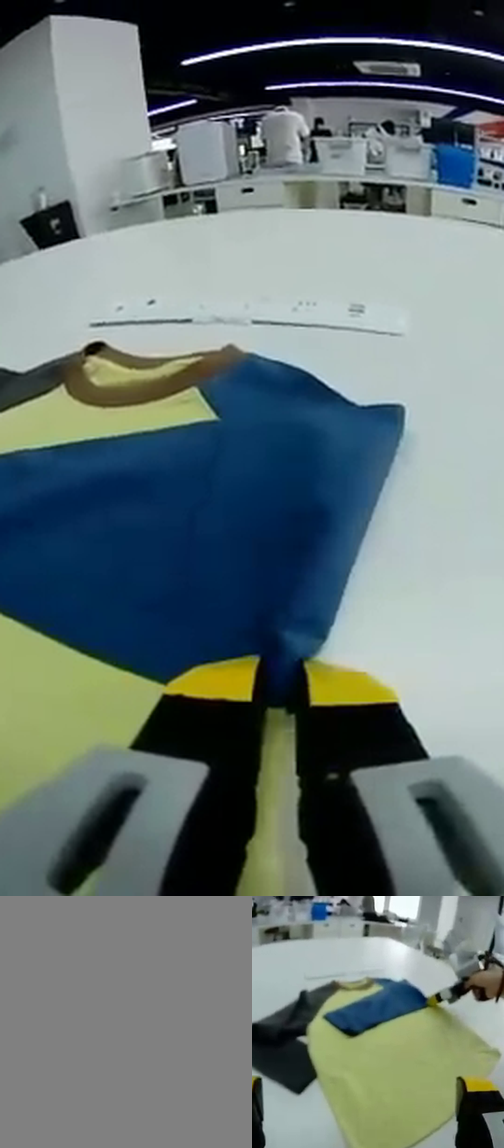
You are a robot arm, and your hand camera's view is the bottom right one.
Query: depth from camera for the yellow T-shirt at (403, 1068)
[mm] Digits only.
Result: 282
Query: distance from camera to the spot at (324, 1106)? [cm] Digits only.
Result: 20.5
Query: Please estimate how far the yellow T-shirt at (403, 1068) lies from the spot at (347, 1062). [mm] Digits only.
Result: 96
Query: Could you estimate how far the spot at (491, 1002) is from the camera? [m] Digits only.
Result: 0.569
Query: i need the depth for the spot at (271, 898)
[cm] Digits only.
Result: 393.3
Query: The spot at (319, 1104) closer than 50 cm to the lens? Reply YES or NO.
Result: YES
